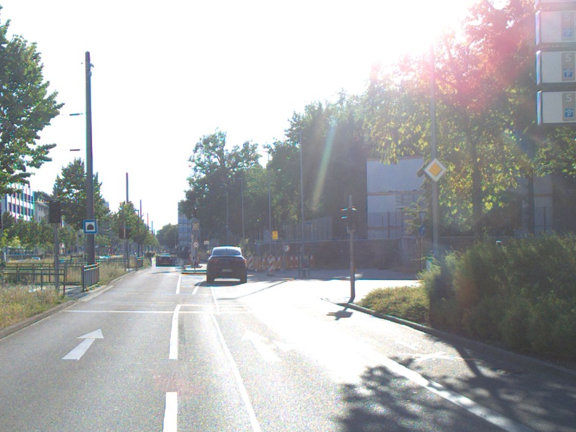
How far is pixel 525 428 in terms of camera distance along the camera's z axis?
750 centimetres

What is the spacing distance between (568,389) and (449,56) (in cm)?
1403

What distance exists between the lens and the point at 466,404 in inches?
346

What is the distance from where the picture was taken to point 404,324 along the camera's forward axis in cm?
1867

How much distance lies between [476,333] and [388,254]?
49221 millimetres

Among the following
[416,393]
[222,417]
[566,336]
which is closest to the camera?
[222,417]

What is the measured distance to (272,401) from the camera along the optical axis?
874 cm

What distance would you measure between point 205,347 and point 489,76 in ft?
41.9

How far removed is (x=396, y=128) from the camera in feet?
76.8

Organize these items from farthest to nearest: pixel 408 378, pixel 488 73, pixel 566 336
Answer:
pixel 488 73 → pixel 566 336 → pixel 408 378

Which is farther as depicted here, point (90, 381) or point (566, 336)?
point (566, 336)

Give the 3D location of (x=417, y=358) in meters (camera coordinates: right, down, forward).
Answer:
(1.93, 2.04, 12.62)

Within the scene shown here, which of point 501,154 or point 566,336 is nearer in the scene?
point 566,336

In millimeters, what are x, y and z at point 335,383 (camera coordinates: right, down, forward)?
(564, 1918, 10060)

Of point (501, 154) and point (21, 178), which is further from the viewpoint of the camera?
point (501, 154)

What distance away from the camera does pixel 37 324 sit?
17395mm

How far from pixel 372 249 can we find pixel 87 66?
33.2 m

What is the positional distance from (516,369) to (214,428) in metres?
5.99

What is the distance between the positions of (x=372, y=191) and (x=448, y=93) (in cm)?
4767

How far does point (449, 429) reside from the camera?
750 cm

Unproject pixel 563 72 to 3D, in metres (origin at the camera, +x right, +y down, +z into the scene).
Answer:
(3.90, -1.93, 12.23)

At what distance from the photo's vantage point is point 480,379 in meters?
10.7

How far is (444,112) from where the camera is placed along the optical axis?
22.3m
